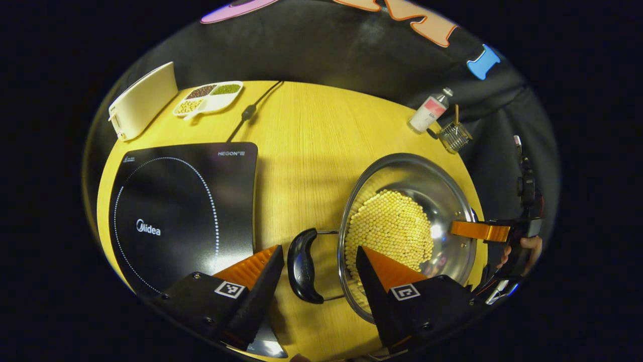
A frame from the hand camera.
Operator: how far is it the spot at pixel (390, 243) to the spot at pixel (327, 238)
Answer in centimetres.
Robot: 10.1 centimetres.
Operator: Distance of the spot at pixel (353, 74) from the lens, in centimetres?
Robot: 35.1 centimetres.
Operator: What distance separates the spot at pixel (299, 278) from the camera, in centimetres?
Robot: 10.7 centimetres.
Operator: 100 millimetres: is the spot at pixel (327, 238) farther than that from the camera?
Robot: Yes.
